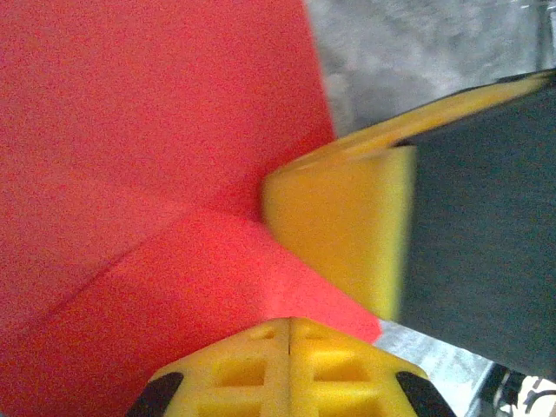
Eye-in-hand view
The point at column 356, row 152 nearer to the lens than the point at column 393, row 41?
yes
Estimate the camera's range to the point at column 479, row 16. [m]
roughly 0.149 metres
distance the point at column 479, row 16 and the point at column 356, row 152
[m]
roughly 0.128 metres
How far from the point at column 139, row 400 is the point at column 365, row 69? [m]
roughly 0.104 metres
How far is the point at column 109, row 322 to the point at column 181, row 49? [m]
roughly 0.059 metres
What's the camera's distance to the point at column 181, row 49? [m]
roughly 0.070 metres
